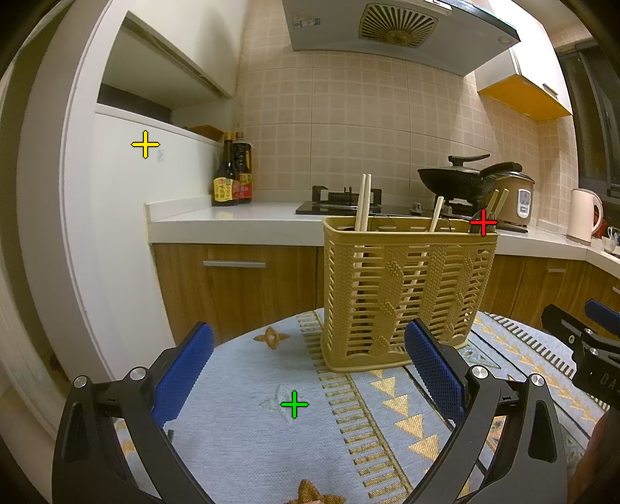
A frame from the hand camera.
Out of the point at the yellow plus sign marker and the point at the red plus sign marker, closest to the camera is the point at the red plus sign marker.
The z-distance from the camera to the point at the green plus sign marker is 18.6 centimeters.
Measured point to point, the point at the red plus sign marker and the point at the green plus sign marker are 24.6 centimeters apart.
